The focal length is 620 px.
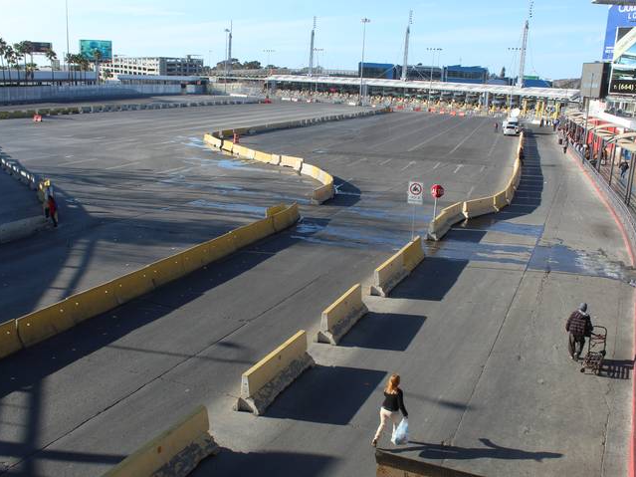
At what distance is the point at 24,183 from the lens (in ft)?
109

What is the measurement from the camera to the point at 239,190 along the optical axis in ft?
108

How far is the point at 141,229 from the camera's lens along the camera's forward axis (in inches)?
951

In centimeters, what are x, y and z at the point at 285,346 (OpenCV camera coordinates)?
(-64, 211, 1220)

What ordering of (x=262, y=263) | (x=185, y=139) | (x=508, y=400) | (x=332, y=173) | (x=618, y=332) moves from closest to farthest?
(x=508, y=400)
(x=618, y=332)
(x=262, y=263)
(x=332, y=173)
(x=185, y=139)

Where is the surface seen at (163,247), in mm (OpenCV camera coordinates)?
(-5378, 311, 21641)

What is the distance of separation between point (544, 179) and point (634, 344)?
28906 mm

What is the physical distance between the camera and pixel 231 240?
70.0ft

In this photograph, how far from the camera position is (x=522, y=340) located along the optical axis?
14.7 meters

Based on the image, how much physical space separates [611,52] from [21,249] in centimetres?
6399

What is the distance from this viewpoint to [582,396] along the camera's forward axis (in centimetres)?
1207

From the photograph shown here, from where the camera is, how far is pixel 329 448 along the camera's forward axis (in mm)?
10049

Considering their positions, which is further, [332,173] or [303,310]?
[332,173]

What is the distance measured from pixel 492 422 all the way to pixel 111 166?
33.6 metres

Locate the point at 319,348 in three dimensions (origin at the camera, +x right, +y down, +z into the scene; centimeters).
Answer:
(4, 246, 1400)

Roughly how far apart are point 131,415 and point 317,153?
3964 cm

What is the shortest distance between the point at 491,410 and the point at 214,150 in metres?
39.9

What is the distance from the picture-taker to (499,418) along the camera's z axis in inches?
438

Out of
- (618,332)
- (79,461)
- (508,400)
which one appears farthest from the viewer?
(618,332)

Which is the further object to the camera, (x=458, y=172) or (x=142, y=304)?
(x=458, y=172)

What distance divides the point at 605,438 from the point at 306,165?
30186 millimetres

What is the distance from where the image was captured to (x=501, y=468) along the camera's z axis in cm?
970

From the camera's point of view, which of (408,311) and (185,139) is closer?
(408,311)
